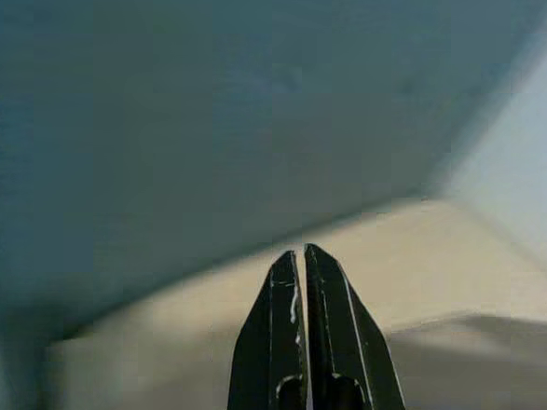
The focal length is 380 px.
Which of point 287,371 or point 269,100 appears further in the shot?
point 269,100

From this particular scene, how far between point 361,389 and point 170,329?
0.33m

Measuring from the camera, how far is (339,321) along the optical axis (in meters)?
0.08

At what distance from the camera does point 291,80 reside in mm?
301

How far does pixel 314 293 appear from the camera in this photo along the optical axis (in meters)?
0.09

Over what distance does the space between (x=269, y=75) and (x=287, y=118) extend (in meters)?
0.05

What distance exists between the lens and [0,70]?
171 millimetres

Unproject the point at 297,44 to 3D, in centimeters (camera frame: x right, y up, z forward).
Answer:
(1.8, 12.1, 28.1)

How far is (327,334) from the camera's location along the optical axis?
2.92 inches

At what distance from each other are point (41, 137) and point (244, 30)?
0.14 m

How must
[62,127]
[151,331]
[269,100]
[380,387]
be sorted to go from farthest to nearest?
[151,331] > [269,100] > [62,127] > [380,387]

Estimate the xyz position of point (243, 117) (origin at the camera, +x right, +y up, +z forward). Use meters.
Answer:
(-0.023, 0.067, 0.287)

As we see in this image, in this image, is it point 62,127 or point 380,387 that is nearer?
point 380,387

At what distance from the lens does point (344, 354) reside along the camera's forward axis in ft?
0.23

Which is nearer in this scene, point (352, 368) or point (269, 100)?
point (352, 368)

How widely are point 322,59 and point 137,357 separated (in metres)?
0.30

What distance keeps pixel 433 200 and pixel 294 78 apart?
2.019ft

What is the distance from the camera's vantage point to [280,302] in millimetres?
83

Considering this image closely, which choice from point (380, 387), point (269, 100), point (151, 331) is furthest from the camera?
point (151, 331)

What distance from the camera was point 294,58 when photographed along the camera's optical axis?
0.29m

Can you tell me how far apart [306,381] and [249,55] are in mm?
231

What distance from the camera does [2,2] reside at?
15.6 centimetres

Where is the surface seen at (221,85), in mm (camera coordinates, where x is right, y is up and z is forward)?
(-35, 81, 255)
